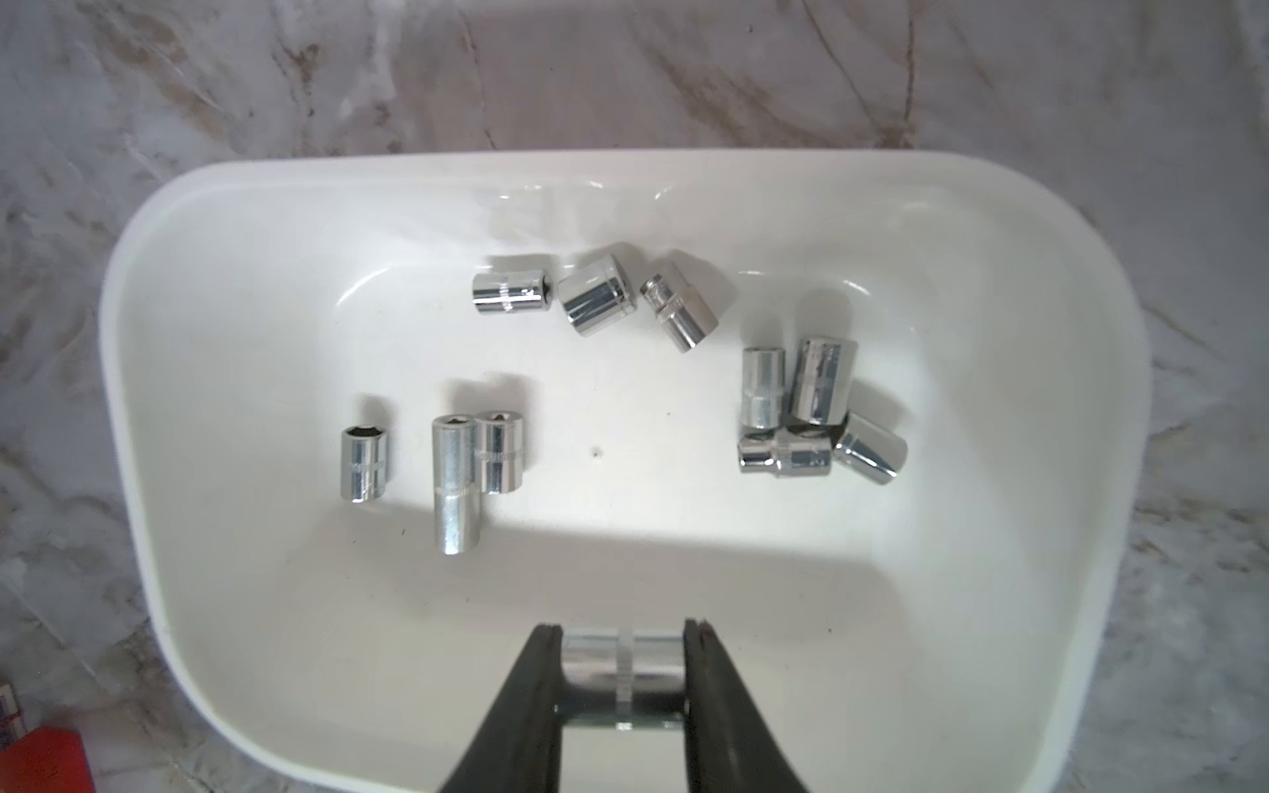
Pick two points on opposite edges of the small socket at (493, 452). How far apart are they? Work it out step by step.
Actual size ≈ 1.7 cm
Opposite edges: (475, 452), (523, 452)
Size in pixels = 523 - 475 = 48 px
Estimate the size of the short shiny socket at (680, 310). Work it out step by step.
Actual size ≈ 2.6 cm
Opposite edges: (653, 274), (702, 339)
Size in pixels = √((702 - 653)² + (339 - 274)²) = 81 px
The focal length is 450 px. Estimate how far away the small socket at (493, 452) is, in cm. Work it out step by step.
Depth = focal length · actual size / size in pixels = 450 · 1.7 / 48 = 15.9 cm
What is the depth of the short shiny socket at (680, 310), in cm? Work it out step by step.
Depth = focal length · actual size / size in pixels = 450 · 2.6 / 81 = 14.4 cm
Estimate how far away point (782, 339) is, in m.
0.153
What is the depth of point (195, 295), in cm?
12.8
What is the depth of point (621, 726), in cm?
8.1
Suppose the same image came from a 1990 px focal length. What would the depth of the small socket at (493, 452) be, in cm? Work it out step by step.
Depth = focal length · actual size / size in pixels = 1990 · 1.7 / 48 = 70.5 cm
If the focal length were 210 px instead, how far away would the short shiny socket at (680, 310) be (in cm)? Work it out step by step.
Depth = focal length · actual size / size in pixels = 210 · 2.6 / 81 = 6.7 cm
